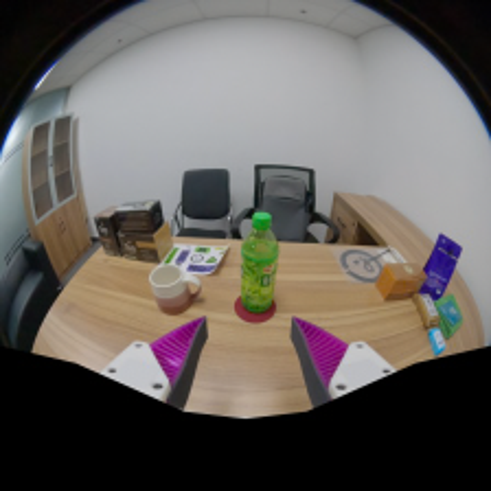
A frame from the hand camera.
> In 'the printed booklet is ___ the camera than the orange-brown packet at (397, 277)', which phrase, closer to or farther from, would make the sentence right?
farther from
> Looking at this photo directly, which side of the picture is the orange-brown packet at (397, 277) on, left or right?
right
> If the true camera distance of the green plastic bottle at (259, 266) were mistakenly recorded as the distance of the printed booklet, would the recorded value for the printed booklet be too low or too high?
too low
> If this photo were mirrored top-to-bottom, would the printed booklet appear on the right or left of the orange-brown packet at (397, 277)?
left
